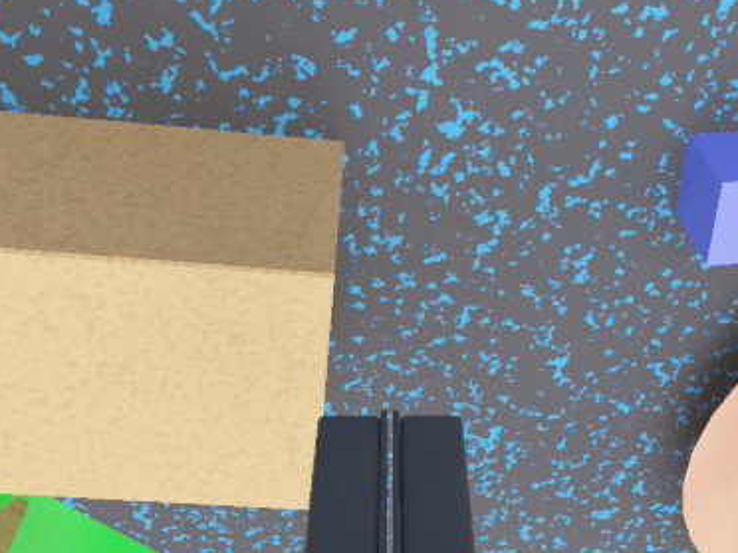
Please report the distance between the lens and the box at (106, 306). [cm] 18 cm
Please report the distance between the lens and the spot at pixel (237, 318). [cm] 19 cm
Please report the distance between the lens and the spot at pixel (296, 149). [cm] 22 cm
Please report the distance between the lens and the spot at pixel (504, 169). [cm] 24 cm
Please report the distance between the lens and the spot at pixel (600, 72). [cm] 22 cm
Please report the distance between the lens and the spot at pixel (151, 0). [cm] 21 cm
